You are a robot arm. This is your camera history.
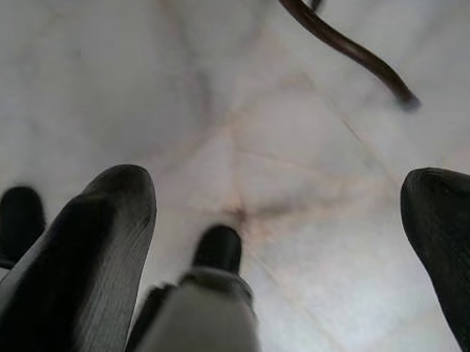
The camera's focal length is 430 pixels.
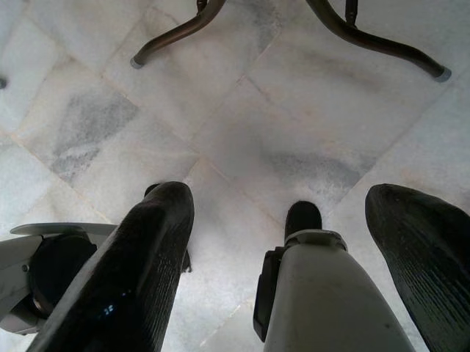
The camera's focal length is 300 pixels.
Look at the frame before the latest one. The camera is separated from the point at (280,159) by 655mm.
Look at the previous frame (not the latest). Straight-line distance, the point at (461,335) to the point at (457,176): 30mm.
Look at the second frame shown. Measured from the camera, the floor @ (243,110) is 626mm away.
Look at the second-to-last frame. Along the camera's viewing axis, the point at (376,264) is 654mm out.
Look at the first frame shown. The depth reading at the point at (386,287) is 653mm.
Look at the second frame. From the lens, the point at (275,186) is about 613mm away.
